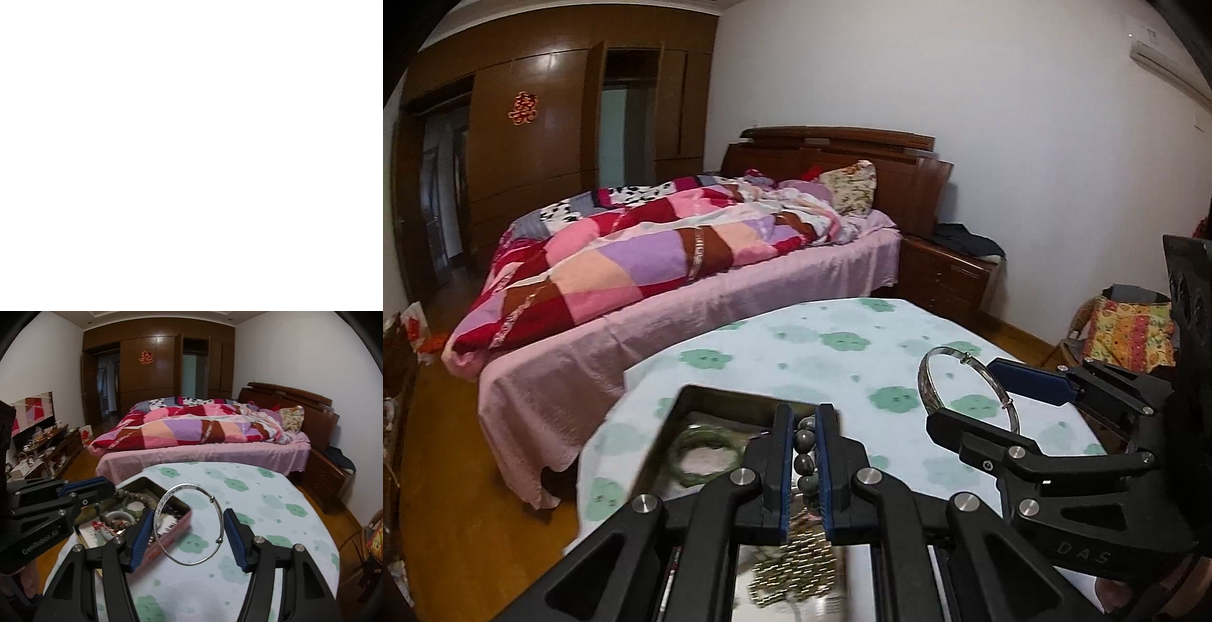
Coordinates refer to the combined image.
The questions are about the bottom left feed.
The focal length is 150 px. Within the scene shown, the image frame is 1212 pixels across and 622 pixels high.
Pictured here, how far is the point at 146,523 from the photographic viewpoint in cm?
9.9

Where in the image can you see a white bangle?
[117, 515]

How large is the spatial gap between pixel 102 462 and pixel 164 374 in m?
2.759

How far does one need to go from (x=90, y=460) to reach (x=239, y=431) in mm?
1874

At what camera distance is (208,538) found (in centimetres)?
25.6

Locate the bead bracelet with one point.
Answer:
[134, 496]

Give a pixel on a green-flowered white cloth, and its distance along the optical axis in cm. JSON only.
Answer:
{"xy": [263, 497], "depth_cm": 33.6}

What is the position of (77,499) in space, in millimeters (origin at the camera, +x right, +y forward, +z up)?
(-94, 100, -22)

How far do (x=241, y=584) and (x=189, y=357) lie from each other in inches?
172.05

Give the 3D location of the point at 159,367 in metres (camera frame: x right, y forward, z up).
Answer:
(-0.594, 2.503, 2.288)

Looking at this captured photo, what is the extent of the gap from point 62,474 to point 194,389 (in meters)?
3.707

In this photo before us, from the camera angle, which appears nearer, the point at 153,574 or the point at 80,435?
the point at 153,574

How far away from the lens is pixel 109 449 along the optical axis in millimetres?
845

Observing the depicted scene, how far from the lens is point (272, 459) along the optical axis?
3.466 feet

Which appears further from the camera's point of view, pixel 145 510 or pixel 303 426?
pixel 303 426

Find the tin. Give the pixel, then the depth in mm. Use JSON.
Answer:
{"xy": [184, 509], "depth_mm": 278}

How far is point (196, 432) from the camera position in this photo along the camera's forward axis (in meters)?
0.949

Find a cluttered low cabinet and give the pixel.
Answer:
(48,452)

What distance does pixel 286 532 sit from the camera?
9.67 inches

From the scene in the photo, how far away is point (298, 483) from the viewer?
1303 mm

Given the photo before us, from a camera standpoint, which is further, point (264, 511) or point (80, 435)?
point (80, 435)

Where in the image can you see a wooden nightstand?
[328,483]

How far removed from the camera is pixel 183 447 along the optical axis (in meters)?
0.927
